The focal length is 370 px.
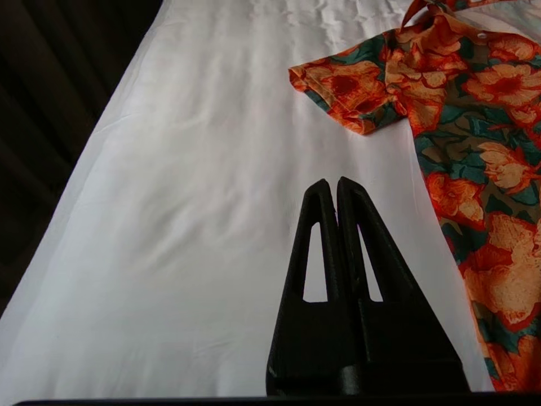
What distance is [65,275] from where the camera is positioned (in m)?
0.30

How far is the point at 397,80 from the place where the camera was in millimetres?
474

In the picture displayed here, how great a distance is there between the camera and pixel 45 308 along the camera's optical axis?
0.29 m

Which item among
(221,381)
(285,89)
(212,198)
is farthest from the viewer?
(285,89)

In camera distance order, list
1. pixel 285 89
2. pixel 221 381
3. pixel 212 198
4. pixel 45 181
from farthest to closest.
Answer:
pixel 45 181
pixel 285 89
pixel 212 198
pixel 221 381

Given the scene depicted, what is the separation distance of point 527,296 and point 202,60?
1.689 ft

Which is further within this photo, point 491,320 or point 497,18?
point 497,18

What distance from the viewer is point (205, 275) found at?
303 millimetres

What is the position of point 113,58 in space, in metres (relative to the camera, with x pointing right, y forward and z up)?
(-0.616, 1.490, 0.568)

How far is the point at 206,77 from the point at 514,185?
41.2 cm

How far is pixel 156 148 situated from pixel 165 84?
0.14m

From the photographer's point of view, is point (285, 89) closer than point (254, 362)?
No

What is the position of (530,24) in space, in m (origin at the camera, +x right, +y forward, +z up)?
(0.409, 0.539, 0.282)

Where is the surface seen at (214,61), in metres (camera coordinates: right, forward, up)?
(-0.084, 0.561, 0.215)

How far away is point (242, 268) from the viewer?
306mm

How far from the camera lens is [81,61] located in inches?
51.57

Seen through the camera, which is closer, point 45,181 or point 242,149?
point 242,149

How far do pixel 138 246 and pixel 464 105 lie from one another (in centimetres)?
39.2

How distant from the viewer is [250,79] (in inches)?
20.63

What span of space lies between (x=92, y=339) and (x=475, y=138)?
399mm

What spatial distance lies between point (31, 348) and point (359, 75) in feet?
1.50

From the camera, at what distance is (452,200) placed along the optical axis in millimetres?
323

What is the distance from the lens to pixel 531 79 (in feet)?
1.43
